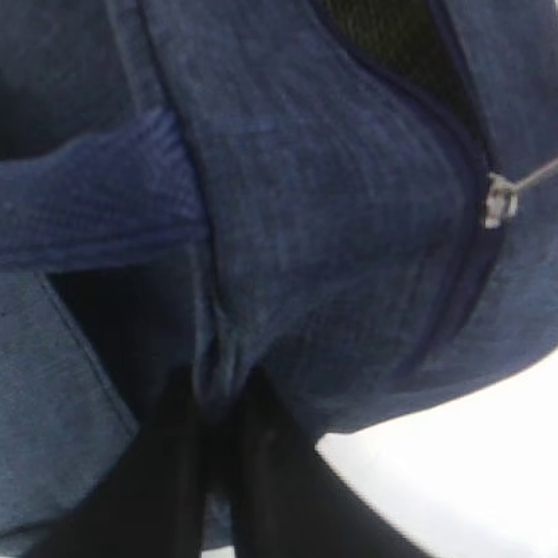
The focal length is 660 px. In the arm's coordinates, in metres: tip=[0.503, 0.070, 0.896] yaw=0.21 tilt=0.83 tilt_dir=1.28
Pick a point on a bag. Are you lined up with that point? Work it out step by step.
Bag: pixel (180, 199)
Spot straight below the gripper: (0, 449)
Gap right in the picture: about -0.025 m, after correcting for the viewing angle (in raw pixels, the point is right of the landing spot)
Gap up in the picture: about 0.025 m
Picture right, in the arm's axes = (cos(yaw), sin(yaw)) = (cos(0.21), sin(0.21)) = (0.978, 0.208)
Picture up, in the arm's axes = (-sin(yaw), cos(yaw)) = (-0.208, 0.978)
Move = gap right * picture right + gap up * picture up = -0.025 * (0.978, 0.208) + 0.025 * (-0.208, 0.978) = (-0.030, 0.019) m
Target = tip + move = (0.503, 0.070) + (-0.030, 0.019) = (0.473, 0.089) m
Distance to move = sqrt((-0.030)^2 + 0.019^2) = 0.036 m
Lined up (within 0.02 m)? 0.036 >= 0.02, so no
